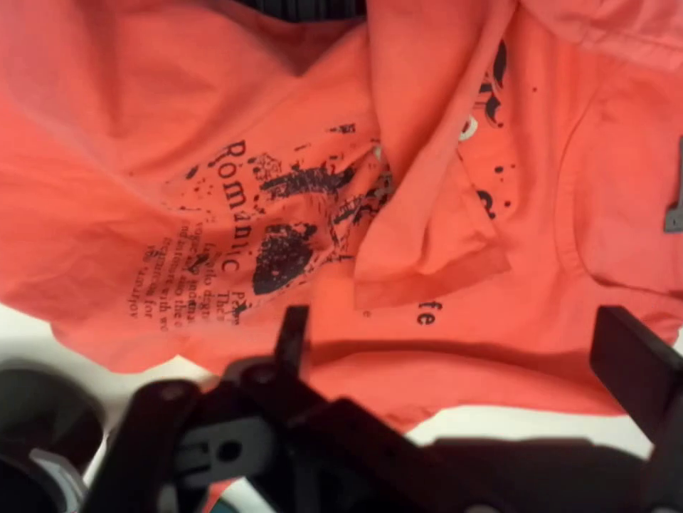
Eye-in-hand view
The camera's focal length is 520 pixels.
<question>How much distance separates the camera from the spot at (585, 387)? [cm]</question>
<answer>~38.4 centimetres</answer>
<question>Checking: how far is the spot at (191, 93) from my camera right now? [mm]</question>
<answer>~274 millimetres</answer>
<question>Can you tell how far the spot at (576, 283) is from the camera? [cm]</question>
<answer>~35.4 centimetres</answer>
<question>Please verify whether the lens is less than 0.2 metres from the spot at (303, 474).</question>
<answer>yes</answer>
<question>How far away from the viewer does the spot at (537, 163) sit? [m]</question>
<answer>~0.309 metres</answer>
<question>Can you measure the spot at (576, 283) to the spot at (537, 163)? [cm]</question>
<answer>~9.7 centimetres</answer>
